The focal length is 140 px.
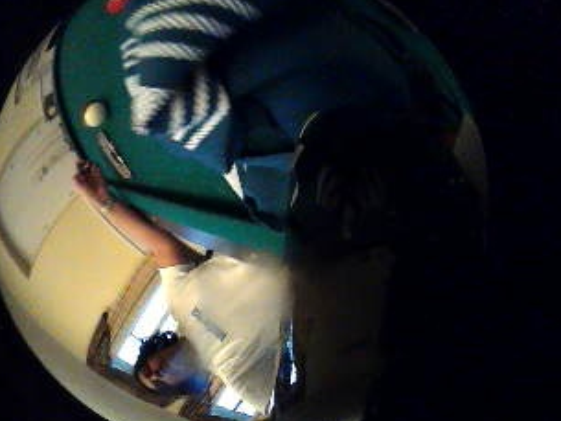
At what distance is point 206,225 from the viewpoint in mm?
203

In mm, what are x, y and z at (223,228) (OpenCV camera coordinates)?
(-83, 28, 198)

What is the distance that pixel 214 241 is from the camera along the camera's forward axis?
0.889 ft

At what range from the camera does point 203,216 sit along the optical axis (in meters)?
0.190

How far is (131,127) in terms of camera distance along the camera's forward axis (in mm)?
124

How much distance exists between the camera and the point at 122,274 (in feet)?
3.756

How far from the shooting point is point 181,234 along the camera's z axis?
302mm

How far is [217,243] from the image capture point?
27.3 centimetres

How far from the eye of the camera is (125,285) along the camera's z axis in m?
1.131

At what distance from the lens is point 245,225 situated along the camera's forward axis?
18.0 centimetres
